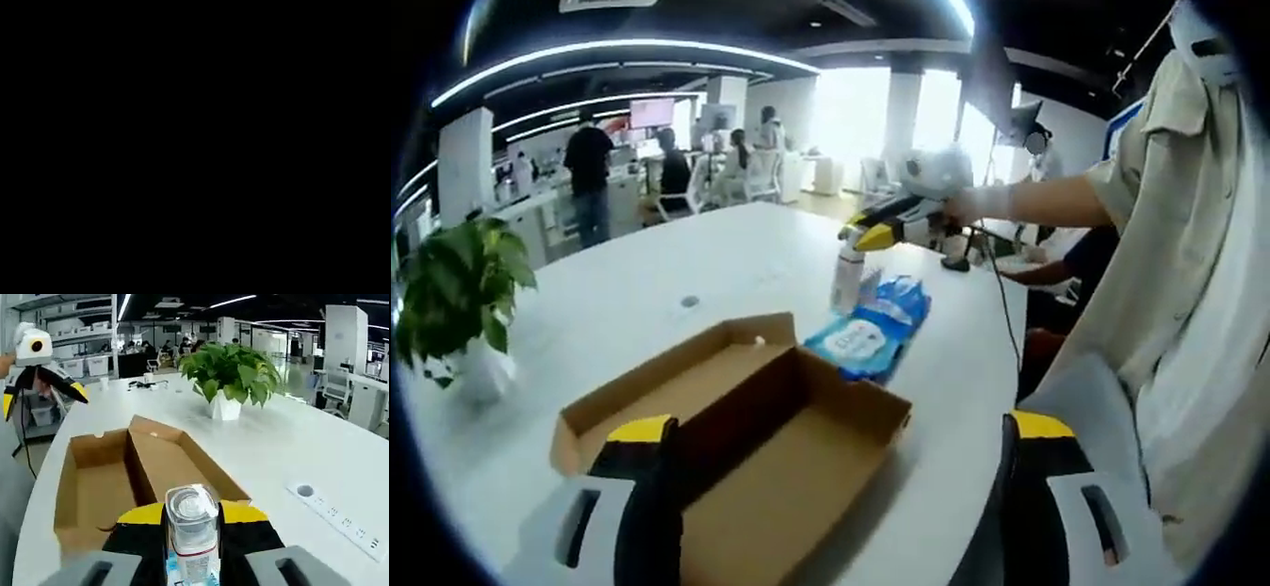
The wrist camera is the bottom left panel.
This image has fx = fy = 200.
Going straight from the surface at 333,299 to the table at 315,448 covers 5.35 m.
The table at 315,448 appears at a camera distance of 0.55 m.
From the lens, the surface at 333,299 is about 3.10 m away.
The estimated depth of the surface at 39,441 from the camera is 2.08 m.
